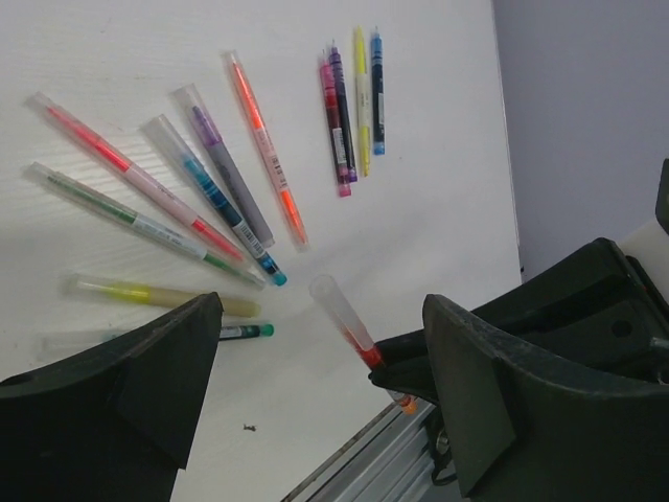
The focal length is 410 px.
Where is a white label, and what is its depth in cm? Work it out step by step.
Position in the image: (144, 225)
Edges: (135, 220), (205, 255)
Span in pixels = sqrt((205 - 135)^2 + (255 - 220)^2) = 78 px
Actual span ≈ 4.6 cm
Depth = focal length * actual span / span in pixels = 410 * 4.6 / 78 = 24.2 cm
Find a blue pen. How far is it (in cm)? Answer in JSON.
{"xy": [159, 130], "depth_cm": 24.5}
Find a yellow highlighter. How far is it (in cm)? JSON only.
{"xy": [129, 292], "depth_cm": 22.8}
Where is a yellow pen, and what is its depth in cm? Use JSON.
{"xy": [361, 58], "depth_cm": 37.4}
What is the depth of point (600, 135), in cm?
59.5
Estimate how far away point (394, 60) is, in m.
0.42
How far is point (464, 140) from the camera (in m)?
0.53
